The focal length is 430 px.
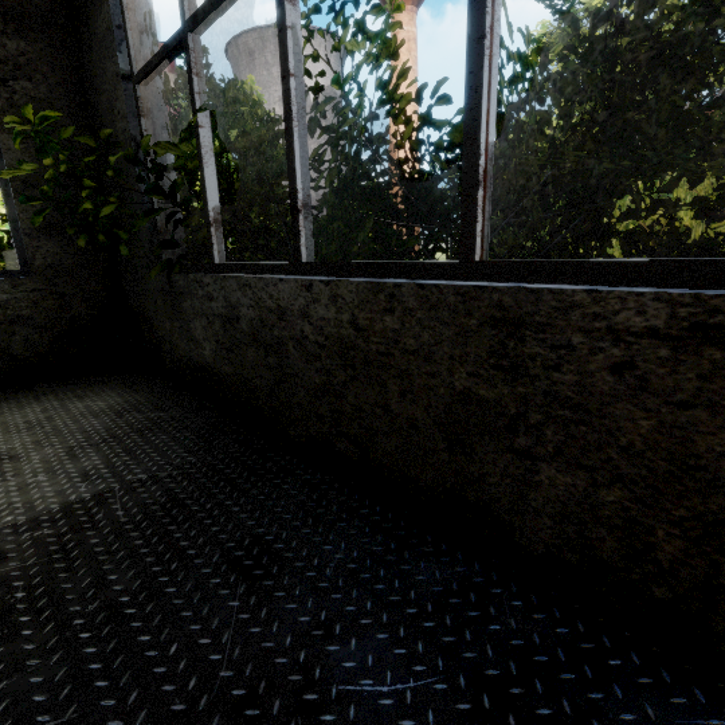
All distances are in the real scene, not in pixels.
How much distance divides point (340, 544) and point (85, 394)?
2820 millimetres

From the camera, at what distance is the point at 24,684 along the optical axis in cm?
104

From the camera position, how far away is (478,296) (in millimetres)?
1318

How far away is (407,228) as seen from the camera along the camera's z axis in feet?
20.2

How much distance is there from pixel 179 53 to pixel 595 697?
349 centimetres

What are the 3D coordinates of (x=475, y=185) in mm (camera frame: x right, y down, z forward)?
(337, -530, 1332)

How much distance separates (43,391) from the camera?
11.2 feet

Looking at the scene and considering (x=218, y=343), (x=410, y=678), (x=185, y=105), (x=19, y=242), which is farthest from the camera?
(x=185, y=105)

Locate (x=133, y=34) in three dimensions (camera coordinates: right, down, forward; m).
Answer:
(-1.59, -2.26, 2.94)

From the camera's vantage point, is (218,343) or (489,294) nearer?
(489,294)

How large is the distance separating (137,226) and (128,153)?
1.75ft

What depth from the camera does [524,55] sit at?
122 inches

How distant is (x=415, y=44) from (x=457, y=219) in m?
67.2

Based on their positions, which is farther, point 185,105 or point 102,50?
point 185,105

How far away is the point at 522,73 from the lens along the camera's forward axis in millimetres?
3225

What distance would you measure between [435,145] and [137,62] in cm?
288

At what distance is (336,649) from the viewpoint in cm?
114

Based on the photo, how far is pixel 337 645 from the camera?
3.78ft

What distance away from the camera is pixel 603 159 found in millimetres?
3304

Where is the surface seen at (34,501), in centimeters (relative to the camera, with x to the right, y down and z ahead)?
(-149, 63, 185)

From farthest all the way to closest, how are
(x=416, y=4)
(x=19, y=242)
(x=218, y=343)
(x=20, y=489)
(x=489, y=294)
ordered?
(x=416, y=4)
(x=19, y=242)
(x=218, y=343)
(x=20, y=489)
(x=489, y=294)

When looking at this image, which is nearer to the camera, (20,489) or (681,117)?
(20,489)

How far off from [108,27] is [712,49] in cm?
469
